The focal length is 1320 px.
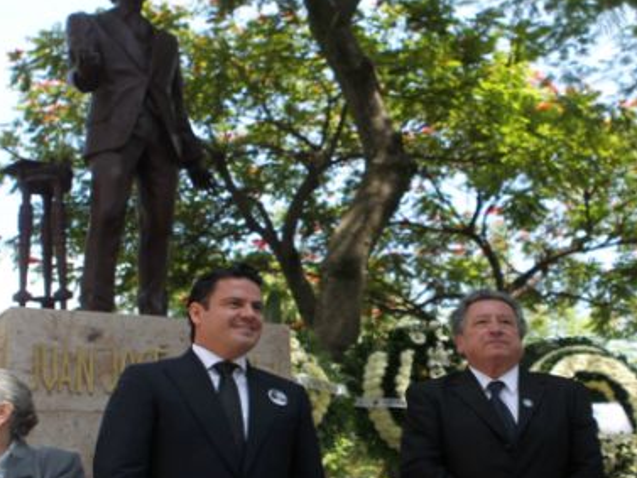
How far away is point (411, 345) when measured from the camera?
31.4 ft

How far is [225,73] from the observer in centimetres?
2001

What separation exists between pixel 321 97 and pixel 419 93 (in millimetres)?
2067

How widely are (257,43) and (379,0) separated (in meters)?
1.97

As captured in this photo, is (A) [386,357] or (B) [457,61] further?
(B) [457,61]

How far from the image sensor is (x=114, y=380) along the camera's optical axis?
23.9 feet

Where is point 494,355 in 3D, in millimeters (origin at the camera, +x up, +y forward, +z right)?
(-508, 5728, 765)

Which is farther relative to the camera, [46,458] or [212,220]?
[212,220]

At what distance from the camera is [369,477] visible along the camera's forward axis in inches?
1298

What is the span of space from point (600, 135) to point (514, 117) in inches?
55.5

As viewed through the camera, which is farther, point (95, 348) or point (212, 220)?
point (212, 220)

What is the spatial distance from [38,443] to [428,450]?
7.77ft

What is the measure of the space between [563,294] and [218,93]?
6397 millimetres

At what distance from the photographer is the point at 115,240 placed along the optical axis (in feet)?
25.7

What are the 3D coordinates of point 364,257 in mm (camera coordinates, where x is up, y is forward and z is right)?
(-209, 14915, 513)

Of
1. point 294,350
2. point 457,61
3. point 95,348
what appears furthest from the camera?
point 457,61

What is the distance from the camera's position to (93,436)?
716 cm

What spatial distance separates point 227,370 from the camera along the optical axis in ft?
17.3

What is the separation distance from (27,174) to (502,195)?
41.0ft

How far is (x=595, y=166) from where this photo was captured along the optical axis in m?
19.5

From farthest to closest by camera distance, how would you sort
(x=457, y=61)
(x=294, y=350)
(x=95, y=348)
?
(x=457, y=61) → (x=294, y=350) → (x=95, y=348)

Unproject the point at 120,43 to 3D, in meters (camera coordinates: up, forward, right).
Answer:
(1.17, 8.07, -1.17)

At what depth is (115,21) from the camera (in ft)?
26.7
